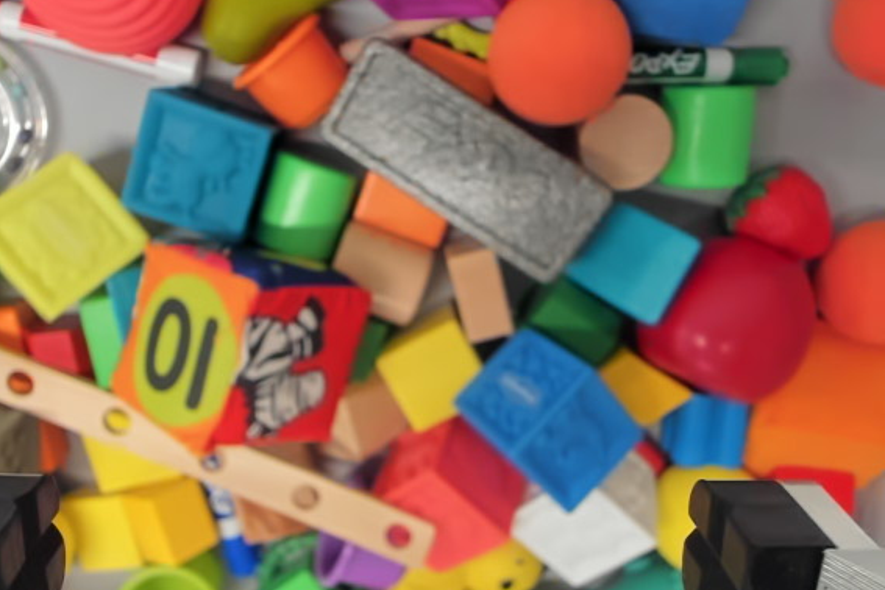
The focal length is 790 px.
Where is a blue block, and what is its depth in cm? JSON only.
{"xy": [539, 401], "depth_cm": 35.5}
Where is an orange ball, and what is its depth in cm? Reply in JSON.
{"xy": [562, 46], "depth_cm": 32.2}
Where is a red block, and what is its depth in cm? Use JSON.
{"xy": [445, 475], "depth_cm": 37.9}
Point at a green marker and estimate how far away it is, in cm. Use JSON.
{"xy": [664, 66], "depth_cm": 38.0}
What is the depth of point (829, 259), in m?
0.392
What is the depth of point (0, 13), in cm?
36.7
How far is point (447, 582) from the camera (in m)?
0.434
